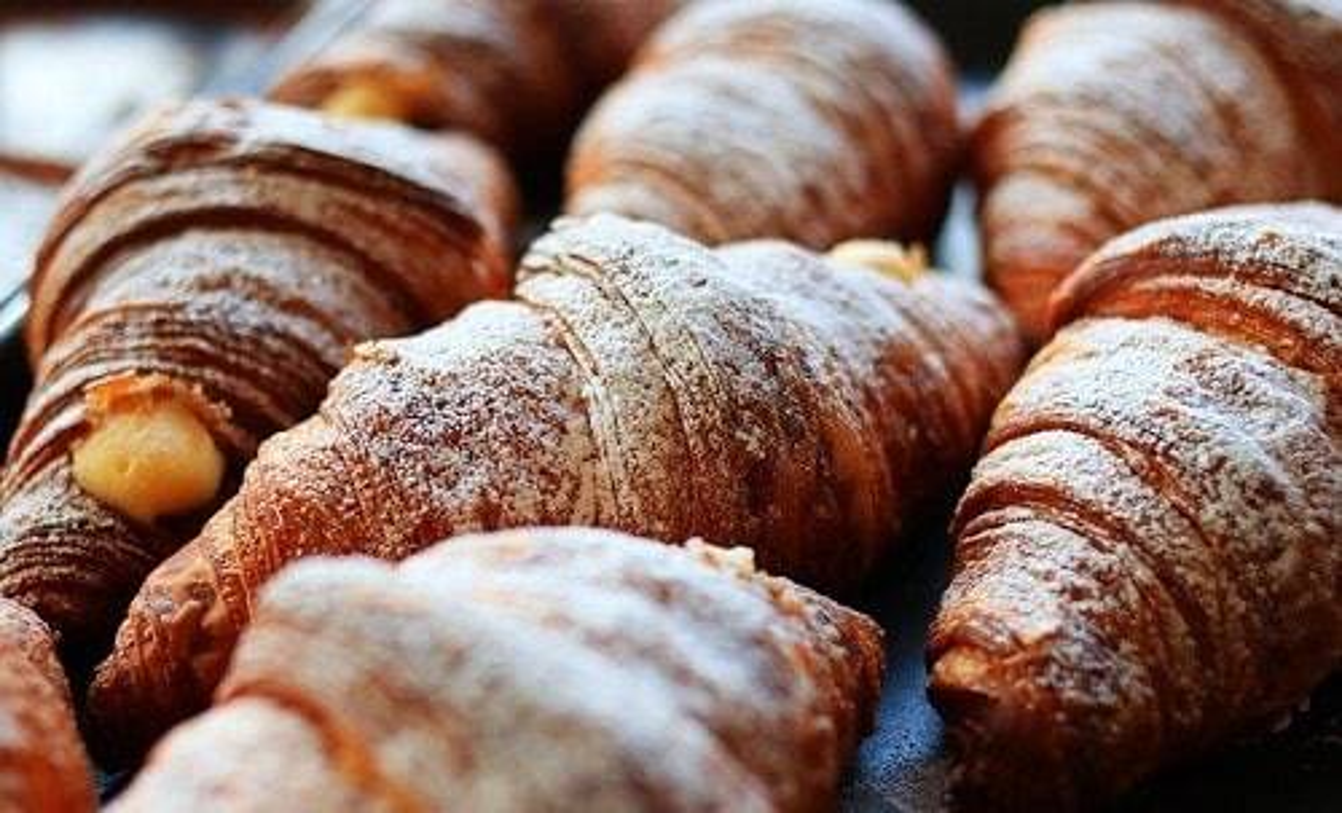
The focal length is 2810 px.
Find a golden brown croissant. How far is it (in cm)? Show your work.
Position in the image: (599, 433)
Edges: (140, 594), (1002, 320)
Span in the image = √((1002 − 140)² + (594 − 320)²) = 904 px
Real span ≈ 13.5 cm
Distance from the camera = focal length × real span / span in the image = 2810 × 13.5 / 904 = 42.0 cm
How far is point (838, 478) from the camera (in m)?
0.43
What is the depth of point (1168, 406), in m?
0.41
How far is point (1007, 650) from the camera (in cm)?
39.3
